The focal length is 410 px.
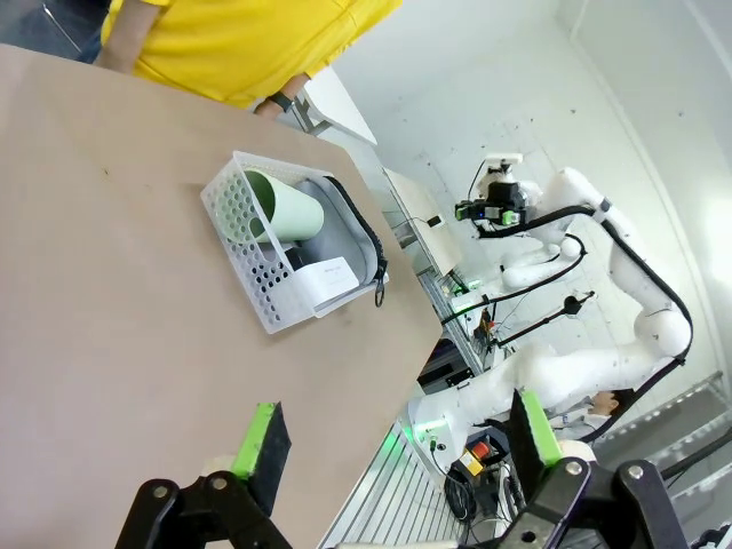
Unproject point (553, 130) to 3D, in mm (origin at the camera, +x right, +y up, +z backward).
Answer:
(1535, 1230, -3029)

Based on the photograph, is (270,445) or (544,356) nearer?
(270,445)

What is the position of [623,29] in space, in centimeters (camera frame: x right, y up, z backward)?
(168.7, 164.7, -198.4)

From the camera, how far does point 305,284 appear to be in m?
0.46

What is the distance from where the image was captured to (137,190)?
0.38 m

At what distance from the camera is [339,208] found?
62.0 centimetres

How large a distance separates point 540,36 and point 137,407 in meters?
3.78

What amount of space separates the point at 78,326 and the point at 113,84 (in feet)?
1.05

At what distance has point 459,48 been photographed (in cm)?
296.7

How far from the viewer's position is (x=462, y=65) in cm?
320.5

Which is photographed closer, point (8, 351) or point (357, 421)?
point (8, 351)

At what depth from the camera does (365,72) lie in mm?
2977

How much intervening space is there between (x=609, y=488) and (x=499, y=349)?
2.65 meters

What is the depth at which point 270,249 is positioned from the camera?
479 millimetres

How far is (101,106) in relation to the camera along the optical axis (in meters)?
0.37

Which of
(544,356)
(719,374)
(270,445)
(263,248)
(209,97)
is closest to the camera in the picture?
(270,445)

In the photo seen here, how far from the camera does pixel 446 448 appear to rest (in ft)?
3.17

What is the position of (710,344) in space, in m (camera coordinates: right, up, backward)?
(3.078, -0.572, -2.766)

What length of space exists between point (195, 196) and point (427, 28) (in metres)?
2.85

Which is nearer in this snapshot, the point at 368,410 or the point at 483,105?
the point at 368,410

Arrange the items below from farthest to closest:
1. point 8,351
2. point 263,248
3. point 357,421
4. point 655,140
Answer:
point 655,140 → point 357,421 → point 263,248 → point 8,351

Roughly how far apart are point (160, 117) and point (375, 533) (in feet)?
2.47

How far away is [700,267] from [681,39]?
2.01 meters
